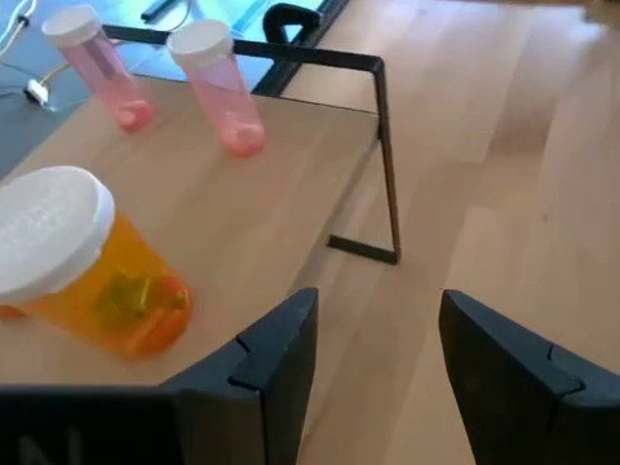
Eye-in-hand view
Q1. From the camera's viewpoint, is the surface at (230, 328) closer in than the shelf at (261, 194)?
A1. Yes.

